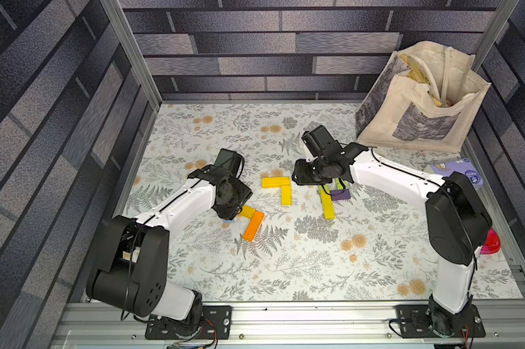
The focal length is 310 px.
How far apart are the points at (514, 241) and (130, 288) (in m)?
1.037
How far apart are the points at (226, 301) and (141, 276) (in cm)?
42.3
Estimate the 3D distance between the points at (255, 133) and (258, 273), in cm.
48.6
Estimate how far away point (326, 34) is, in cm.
105.5
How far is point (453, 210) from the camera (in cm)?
49.2
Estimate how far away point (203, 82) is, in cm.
120.1
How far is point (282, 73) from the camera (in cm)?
117.7
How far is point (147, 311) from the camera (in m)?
0.449
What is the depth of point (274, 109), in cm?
122.1
